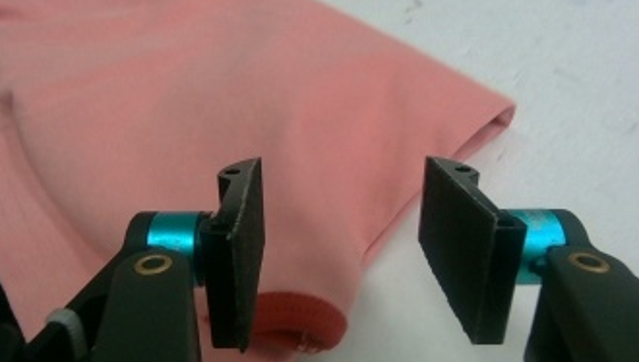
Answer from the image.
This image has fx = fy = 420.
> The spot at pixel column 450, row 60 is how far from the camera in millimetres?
224 millimetres
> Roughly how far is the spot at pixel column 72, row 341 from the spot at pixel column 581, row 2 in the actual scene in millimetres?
298 millimetres
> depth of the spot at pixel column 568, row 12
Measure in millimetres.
247 millimetres
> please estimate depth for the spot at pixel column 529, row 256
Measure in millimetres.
80 millimetres
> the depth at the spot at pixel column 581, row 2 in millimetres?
253 millimetres
